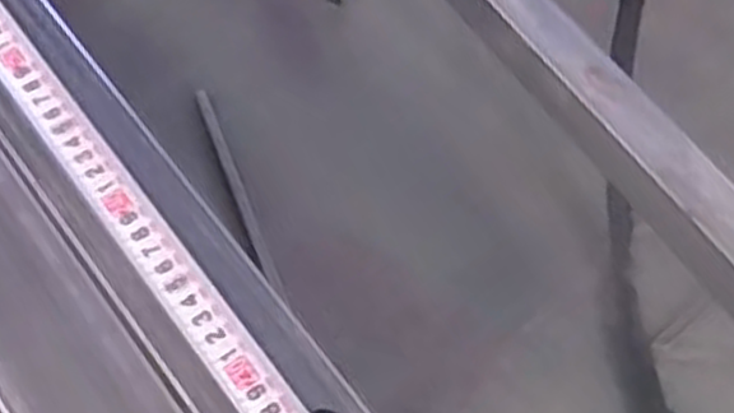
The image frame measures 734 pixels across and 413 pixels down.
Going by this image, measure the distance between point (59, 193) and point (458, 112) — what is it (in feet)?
3.865

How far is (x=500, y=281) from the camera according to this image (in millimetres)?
1450

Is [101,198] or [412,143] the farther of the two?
[412,143]

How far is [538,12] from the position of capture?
0.687 metres

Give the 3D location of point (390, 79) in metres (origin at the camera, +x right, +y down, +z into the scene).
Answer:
(0.037, -0.203, 1.614)

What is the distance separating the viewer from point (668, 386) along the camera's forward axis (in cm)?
135.2

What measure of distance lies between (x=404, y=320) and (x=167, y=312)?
1009mm

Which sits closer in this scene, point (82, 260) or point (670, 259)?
point (82, 260)

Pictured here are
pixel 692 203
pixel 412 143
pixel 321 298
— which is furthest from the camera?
pixel 412 143

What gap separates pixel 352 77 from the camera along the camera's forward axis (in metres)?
1.605

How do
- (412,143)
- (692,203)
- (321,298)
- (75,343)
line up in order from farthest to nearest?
(412,143) > (321,298) > (692,203) > (75,343)

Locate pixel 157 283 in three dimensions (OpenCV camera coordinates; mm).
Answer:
(-90, 33, 426)

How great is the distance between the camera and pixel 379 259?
1.467m

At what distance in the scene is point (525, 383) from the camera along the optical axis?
1361 millimetres

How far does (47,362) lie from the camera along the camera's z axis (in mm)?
412

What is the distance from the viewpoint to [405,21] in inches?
64.55

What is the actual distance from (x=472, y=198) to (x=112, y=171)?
1101 millimetres

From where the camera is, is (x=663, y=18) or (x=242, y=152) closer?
(x=242, y=152)

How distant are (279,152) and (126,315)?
1.103m

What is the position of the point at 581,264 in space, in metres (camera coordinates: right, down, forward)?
(0.305, 0.083, 1.449)

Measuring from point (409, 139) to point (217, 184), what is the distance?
313 mm

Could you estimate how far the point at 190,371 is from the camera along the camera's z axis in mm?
412

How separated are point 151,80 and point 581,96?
0.957 meters
